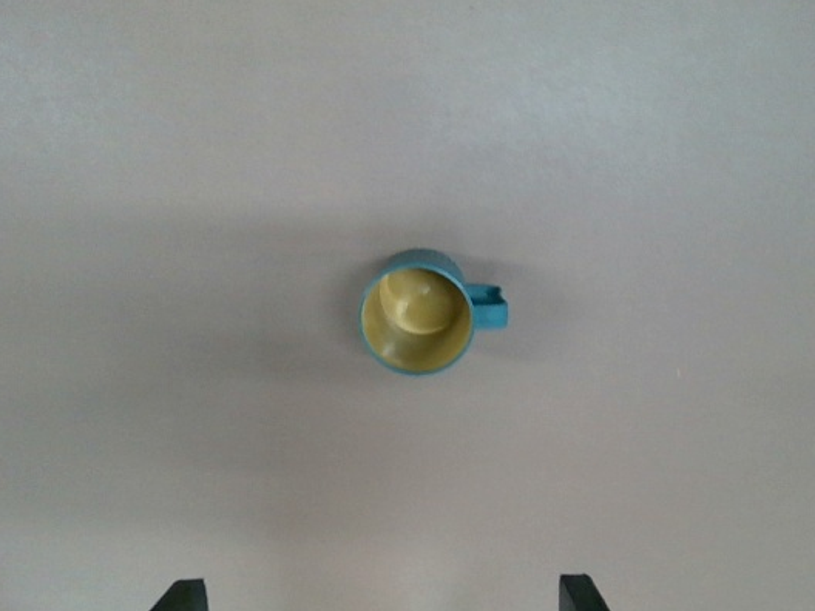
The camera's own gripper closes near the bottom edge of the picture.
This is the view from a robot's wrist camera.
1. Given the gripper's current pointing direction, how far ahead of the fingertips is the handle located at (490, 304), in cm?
About 29.4 centimetres along the axis.
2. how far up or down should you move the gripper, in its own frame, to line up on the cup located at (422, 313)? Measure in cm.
You'd move 6.7 centimetres up.
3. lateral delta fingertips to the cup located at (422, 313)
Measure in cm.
1.3 centimetres to the right or so.
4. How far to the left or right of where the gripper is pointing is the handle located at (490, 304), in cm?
Something like 6.3 centimetres to the right.
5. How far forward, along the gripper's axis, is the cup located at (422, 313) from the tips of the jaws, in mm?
Around 349 millimetres forward.
